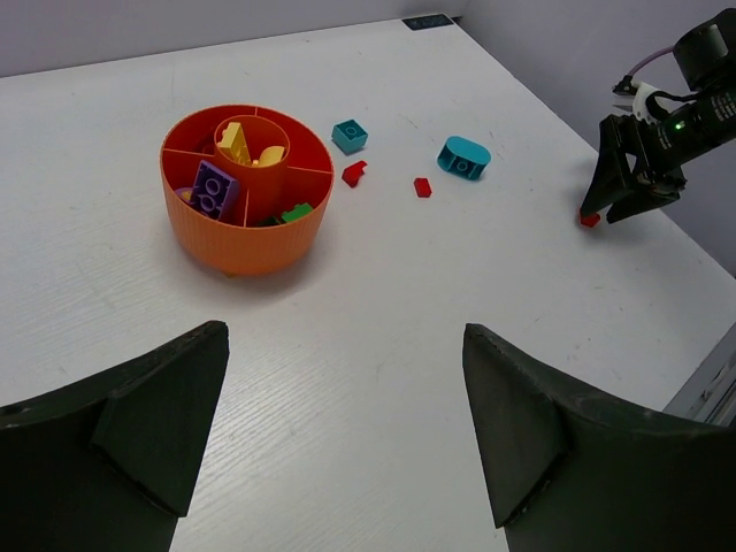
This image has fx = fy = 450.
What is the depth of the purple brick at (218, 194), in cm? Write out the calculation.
Physical size ~ 3.6 cm
Edge pixels: (195, 182), (234, 202)
Apparent size = sqrt((234 - 195)**2 + (202 - 182)**2) = 44 px
Distance = focal length * physical size / apparent size = 450 * 3.6 / 44 = 36.8 cm
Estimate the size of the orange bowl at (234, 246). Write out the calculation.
Physical size ~ 16.2 cm
Edge pixels: (246, 106), (246, 274)
Apparent size = 274 - 106 = 168 px
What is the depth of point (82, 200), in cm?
44.0
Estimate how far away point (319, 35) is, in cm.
69.3
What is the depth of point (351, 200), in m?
0.532
